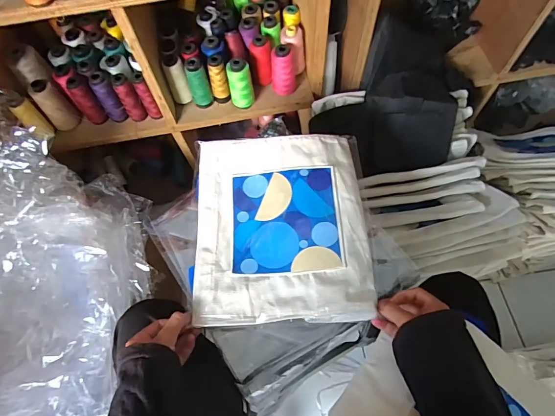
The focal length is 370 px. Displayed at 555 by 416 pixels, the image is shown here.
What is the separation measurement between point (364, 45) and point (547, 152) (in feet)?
1.817

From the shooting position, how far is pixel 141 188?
3.595 ft

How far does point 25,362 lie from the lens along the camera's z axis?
57.5 cm

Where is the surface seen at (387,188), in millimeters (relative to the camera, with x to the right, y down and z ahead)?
(221, -40, 734)

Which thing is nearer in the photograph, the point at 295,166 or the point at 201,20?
the point at 295,166

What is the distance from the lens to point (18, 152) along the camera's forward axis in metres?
0.623

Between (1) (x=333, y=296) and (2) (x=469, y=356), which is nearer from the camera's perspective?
(2) (x=469, y=356)

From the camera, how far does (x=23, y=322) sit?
663 millimetres

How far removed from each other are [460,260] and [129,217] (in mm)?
665

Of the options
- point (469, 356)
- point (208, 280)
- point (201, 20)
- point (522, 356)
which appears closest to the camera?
point (469, 356)

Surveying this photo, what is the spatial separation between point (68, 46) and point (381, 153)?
27.76 inches

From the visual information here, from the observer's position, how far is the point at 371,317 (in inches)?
18.20

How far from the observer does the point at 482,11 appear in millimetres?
843

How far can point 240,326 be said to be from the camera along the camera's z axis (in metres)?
0.481

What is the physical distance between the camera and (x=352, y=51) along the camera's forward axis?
781mm

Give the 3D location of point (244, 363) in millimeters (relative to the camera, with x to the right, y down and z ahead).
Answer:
(-41, 193, 455)

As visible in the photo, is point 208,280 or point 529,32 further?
point 529,32

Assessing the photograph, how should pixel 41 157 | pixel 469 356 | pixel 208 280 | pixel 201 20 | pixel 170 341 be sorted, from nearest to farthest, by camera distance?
pixel 469 356
pixel 170 341
pixel 208 280
pixel 41 157
pixel 201 20

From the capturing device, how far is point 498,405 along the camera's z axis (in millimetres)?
375

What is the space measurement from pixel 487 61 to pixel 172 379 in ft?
3.019

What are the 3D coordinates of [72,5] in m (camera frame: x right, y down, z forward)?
(-0.309, -0.306, 0.550)

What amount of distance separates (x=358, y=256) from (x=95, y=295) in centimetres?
44.5

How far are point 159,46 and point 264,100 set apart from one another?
0.813ft
